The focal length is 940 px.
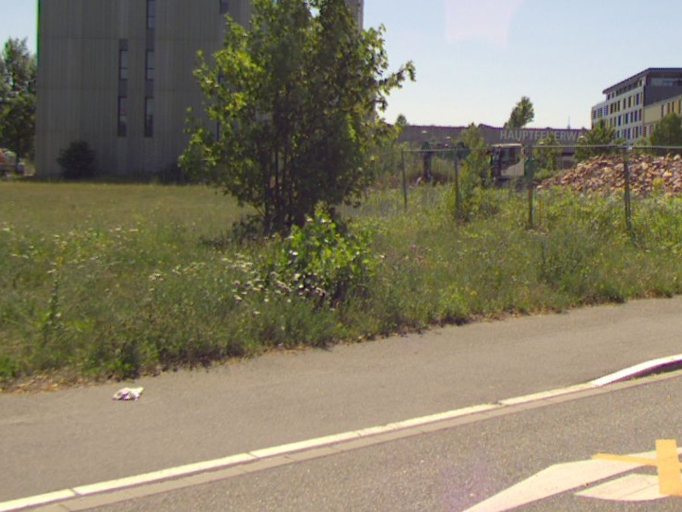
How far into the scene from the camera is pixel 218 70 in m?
16.2

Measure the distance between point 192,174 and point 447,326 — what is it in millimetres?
8411

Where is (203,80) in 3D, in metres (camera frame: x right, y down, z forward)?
(-2.49, -3.10, 17.18)

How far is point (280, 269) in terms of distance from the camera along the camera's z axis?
9.60 meters

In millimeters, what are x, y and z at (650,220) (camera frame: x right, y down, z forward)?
(5575, -609, 16569)

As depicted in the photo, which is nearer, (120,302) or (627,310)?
(120,302)

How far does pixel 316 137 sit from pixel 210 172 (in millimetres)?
1988

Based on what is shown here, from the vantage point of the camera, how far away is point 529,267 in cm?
1178

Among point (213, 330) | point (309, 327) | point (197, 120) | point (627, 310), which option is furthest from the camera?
point (197, 120)

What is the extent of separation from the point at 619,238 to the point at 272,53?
7.01 m

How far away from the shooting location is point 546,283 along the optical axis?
10.6 metres

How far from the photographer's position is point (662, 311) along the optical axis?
10.1 meters

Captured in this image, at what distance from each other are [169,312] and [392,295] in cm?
223

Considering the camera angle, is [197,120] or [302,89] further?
[197,120]

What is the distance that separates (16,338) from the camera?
7.52 meters

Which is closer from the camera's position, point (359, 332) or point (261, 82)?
point (359, 332)

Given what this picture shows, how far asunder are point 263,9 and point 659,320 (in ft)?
32.8

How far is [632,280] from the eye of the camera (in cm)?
1150

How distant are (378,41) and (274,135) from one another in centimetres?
250

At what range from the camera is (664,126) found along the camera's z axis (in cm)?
7618

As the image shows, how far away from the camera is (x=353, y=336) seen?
27.8ft

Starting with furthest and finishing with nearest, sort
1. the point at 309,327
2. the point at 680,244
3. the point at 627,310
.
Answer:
the point at 680,244 > the point at 627,310 > the point at 309,327

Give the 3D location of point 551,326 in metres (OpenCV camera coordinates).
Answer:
(2.05, 0.66, 9.09)
